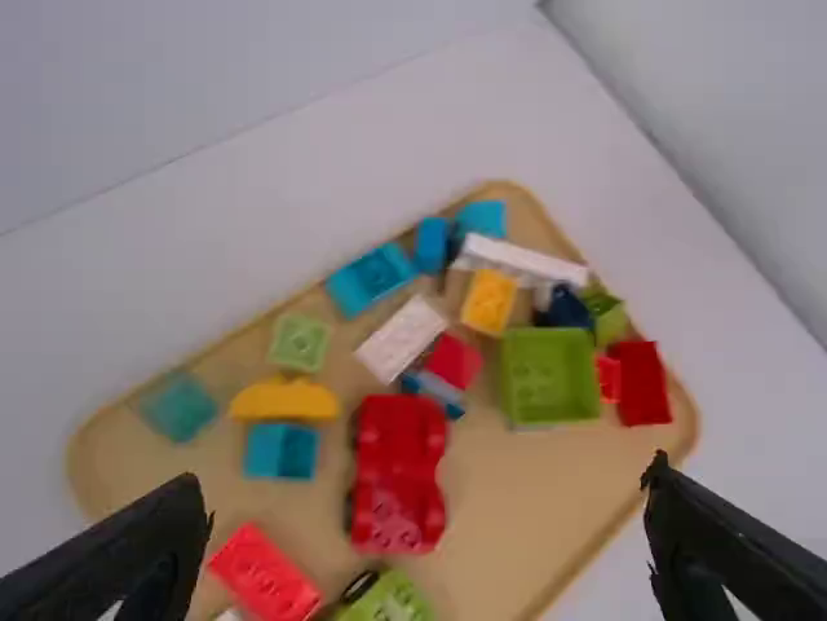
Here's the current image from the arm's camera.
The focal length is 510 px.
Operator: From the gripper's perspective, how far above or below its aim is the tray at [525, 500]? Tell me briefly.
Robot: About 7.8 inches down.
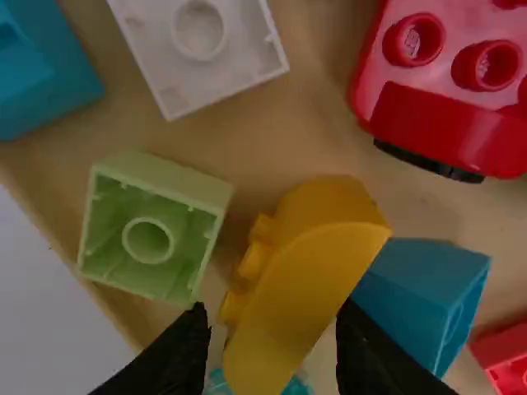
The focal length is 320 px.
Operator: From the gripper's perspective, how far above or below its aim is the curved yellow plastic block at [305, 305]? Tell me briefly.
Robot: About 0.7 inches up.
